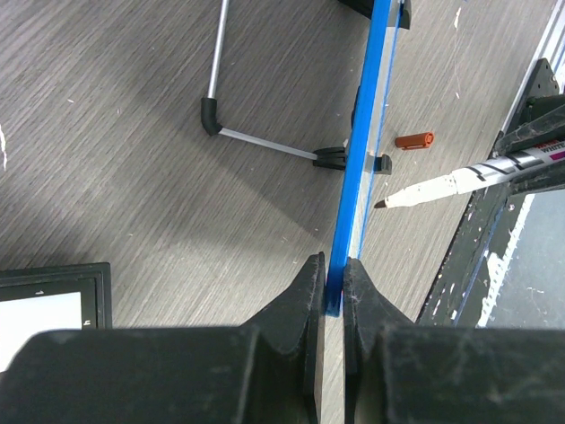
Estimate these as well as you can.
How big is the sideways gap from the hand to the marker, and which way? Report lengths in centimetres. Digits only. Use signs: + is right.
5.5
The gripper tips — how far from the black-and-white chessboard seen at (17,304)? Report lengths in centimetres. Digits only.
17.3
